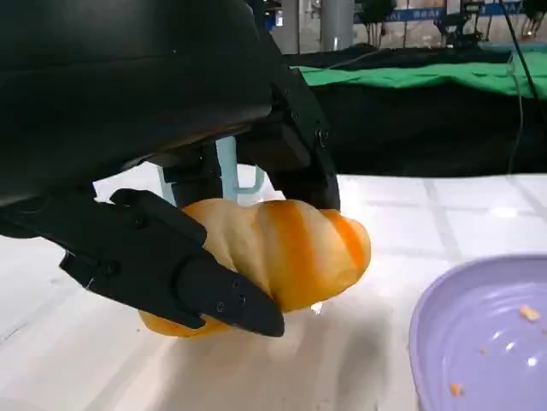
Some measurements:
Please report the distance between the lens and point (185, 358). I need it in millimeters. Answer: The camera sees point (185, 358) at a depth of 181 mm.
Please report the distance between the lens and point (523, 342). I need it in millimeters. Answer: The camera sees point (523, 342) at a depth of 170 mm.
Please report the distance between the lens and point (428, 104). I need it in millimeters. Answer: The camera sees point (428, 104) at a depth of 547 mm.
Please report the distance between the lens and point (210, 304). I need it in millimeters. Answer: The camera sees point (210, 304) at a depth of 98 mm.
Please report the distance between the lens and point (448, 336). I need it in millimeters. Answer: The camera sees point (448, 336) at a depth of 172 mm.
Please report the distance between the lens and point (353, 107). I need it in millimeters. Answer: The camera sees point (353, 107) at a depth of 584 mm.
